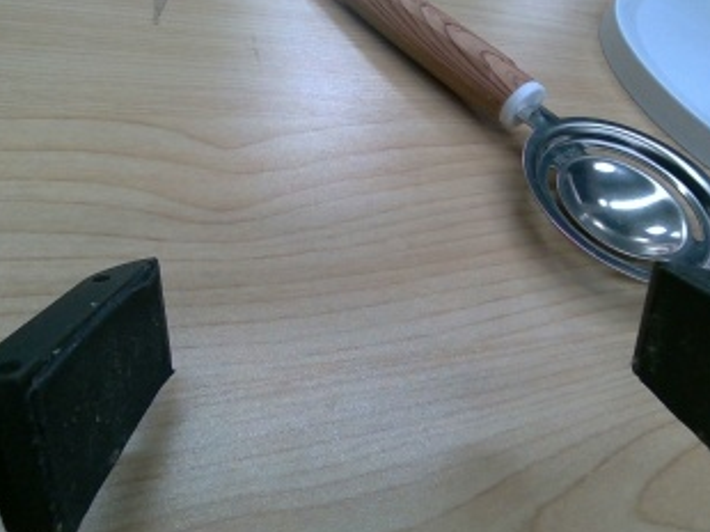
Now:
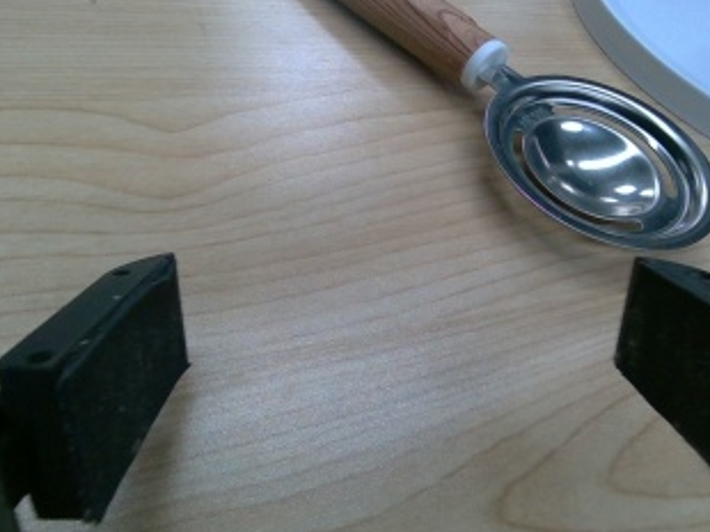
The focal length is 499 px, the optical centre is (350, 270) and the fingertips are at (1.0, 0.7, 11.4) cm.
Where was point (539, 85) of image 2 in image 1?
[574, 127]
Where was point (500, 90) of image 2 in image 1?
[536, 129]
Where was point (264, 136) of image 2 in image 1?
[312, 158]
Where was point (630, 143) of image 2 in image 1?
[660, 186]
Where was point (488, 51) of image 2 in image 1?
[527, 92]
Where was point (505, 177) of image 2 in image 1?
[540, 210]
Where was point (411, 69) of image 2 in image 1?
[449, 104]
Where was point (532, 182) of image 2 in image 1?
[566, 217]
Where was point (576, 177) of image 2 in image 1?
[607, 216]
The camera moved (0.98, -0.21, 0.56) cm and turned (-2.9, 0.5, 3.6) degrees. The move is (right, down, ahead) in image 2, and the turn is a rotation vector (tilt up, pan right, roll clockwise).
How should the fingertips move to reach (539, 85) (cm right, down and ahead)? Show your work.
Same point in image 1: (574, 127)
Lens distortion: small
Corrected for the turn = (574, 127) rotated by (2.9, -0.5, -3.6) degrees = (562, 86)
Parallax in x = 562 - 539 = 23 px
Pixels from centre = 562 - 350 = 212 px
Depth = (focal length · move right - pixels from centre · move ahead) / parallax = (499 · 0.98 - 212 · 0.56) / 23 = (489.02 - 118.72) / 23 = 370.3 / 23 = 16.1 cm
Right of the camera = (x - centre x) · depth / focal length = (539 - 350) · 16.1 / 499 = 6.1 cm
Down from the camera = (y - centre y) · depth / focal length = (85 - 270) · 16.1 / 499 = -6.0 cm
Offset = (right, down, depth) - fingertips = (6.1, -6.0, 16.1) - (1.0, 0.7, 11.4) = (5.1, -6.7, 4.7) cm
Between the fingers? no
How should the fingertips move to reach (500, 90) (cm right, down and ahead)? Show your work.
Same point in image 1: (536, 129)
Lens distortion: small
Corrected for the turn = (536, 129) rotated by (2.9, -0.5, -3.6) degrees = (524, 90)
Parallax in x = 524 - 500 = 24 px
Pixels from centre = 524 - 350 = 174 px
Depth = (focal length · move right - pixels from centre · move ahead) / parallax = (499 · 0.98 - 174 · 0.56) / 24 = (489.02 - 97.44) / 24 = 391.58 / 24 = 16.3 cm
Right of the camera = (x - centre x) · depth / focal length = (500 - 350) · 16.3 / 499 = 4.9 cm
Down from the camera = (y - centre y) · depth / focal length = (90 - 270) · 16.3 / 499 = -5.9 cm
Offset = (right, down, depth) - fingertips = (4.9, -5.9, 16.3) - (1.0, 0.7, 11.4) = (3.9, -6.6, 4.9) cm
Between the fingers? no
